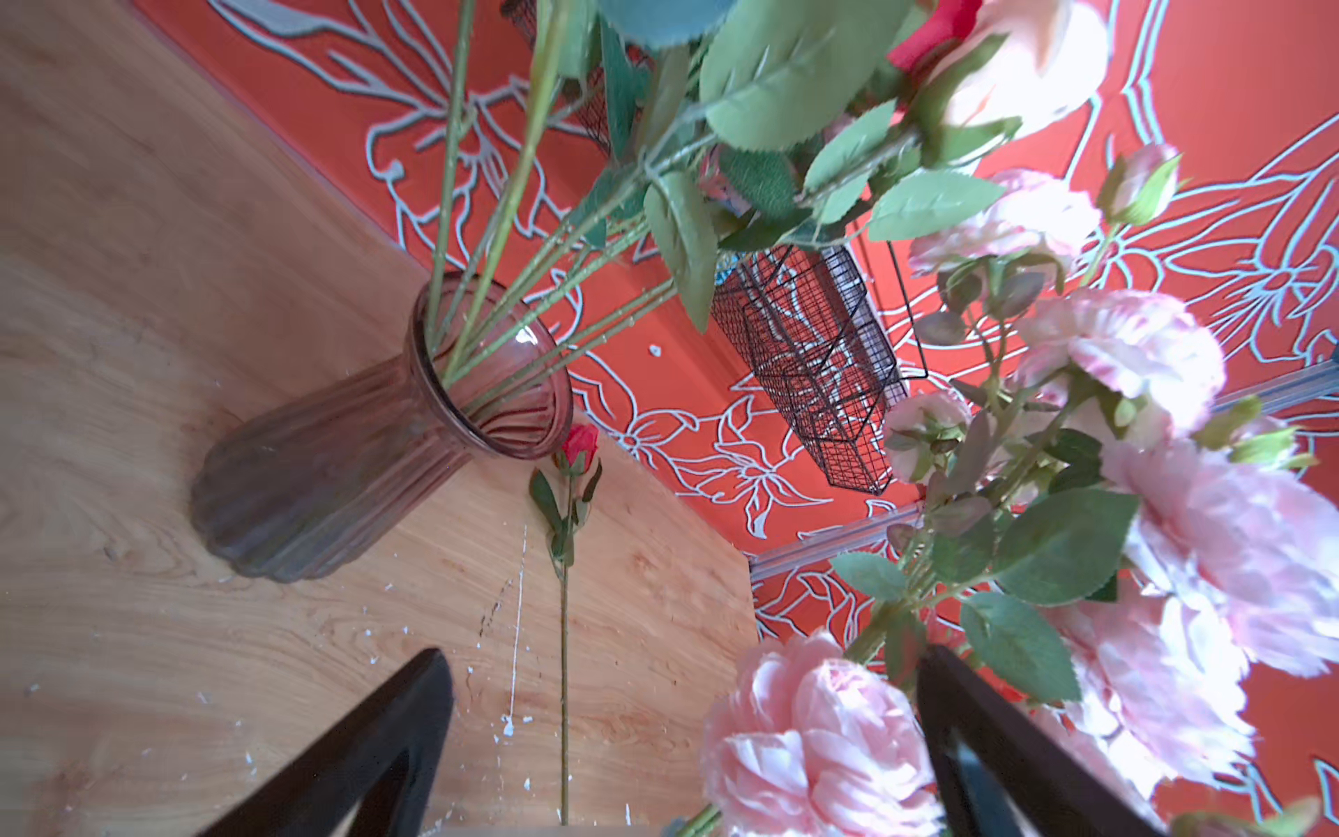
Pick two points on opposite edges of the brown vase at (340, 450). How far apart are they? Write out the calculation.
True span: about 22.5 cm
Edges: (196, 529), (551, 337)
Apparent span = sqrt((551 - 196)^2 + (529 - 337)^2) = 404 px
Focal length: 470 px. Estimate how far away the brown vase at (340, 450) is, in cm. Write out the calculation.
Distance from the camera = focal length * true span / apparent span = 470 * 22.5 / 404 = 26.2 cm
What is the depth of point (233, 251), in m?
0.35
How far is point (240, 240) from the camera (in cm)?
35.8
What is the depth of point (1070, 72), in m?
0.17
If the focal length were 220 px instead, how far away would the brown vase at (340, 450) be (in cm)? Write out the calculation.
Distance from the camera = focal length * true span / apparent span = 220 * 22.5 / 404 = 12.3 cm
